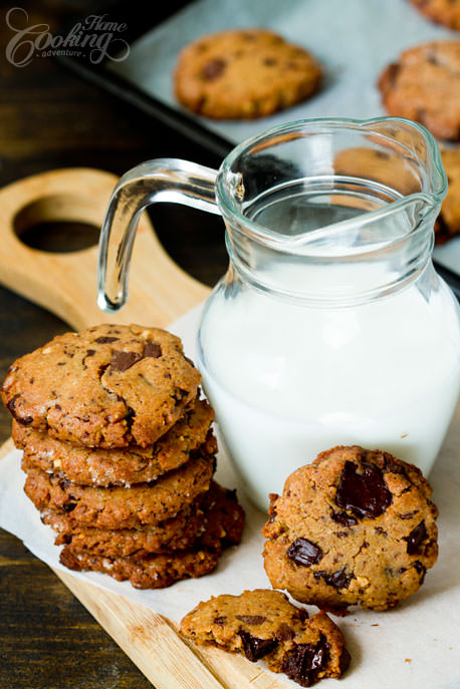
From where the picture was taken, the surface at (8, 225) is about 70.9 centimeters away.
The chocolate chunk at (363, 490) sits 48.9 centimeters from the camera.
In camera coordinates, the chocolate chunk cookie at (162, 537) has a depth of 51.0 centimeters.
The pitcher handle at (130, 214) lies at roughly 52.1 centimeters from the camera.
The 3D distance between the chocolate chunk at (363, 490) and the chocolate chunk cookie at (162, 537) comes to 8.0 centimeters.
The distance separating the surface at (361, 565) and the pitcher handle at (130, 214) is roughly 16.1 centimeters.
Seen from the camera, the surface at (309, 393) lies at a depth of 48.8 centimeters.
